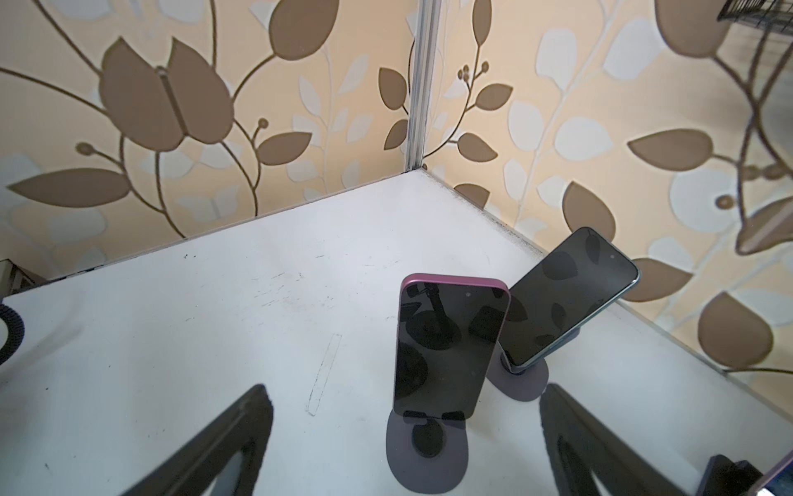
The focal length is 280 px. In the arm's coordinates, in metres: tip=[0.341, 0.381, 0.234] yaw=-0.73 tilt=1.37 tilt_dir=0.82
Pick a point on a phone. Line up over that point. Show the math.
Phone: pixel (446, 347)
Where the gripper would land: below the picture
Error right in the picture ≈ 0.040 m
Error up in the picture ≈ 0.071 m
Picture right, in the arm's axes = (cos(yaw), sin(yaw)) = (cos(-0.73), sin(-0.73)) = (0.745, -0.667)
Picture up, in the arm's axes = (-sin(yaw), cos(yaw)) = (0.667, 0.745)
Move = error right × picture right + error up × picture up = 0.040 × (0.745, -0.667) + 0.071 × (0.667, 0.745) = (0.077, 0.026) m
Target = tip + move = (0.341, 0.381) + (0.077, 0.026) = (0.418, 0.407) m
Length of the move = √(0.077² + 0.026²) = 0.081 m
Lined up before moving (within 0.02 m)? 0.081 ≥ 0.02, so no
